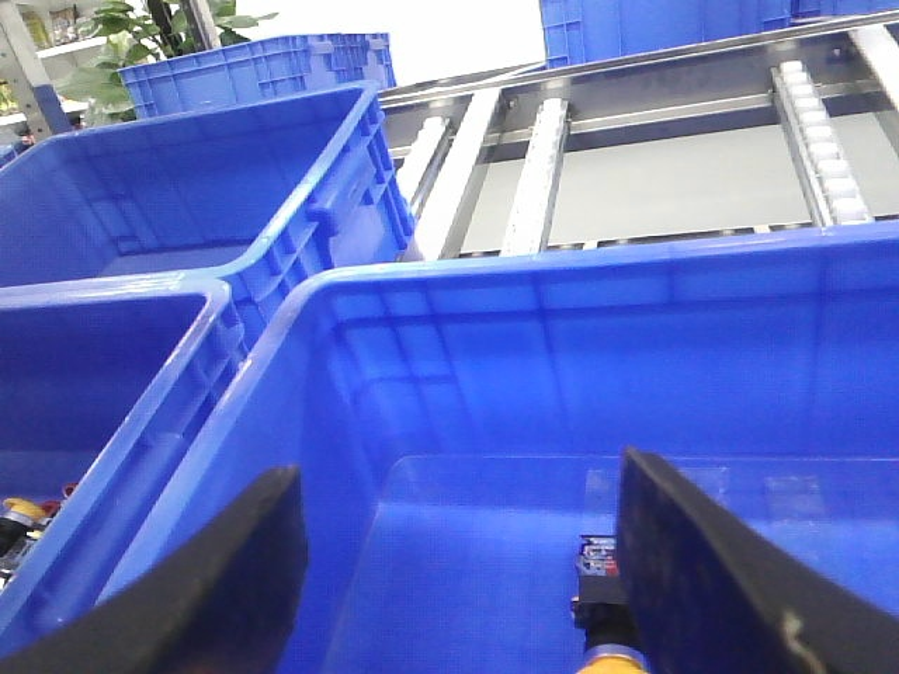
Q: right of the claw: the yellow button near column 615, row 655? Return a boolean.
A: true
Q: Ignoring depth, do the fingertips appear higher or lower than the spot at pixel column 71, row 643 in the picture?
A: higher
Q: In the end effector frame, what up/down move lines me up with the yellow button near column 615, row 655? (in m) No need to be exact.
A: 0.20m down
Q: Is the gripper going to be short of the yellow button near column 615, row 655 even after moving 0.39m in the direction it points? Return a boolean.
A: false
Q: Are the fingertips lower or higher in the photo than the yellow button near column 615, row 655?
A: higher
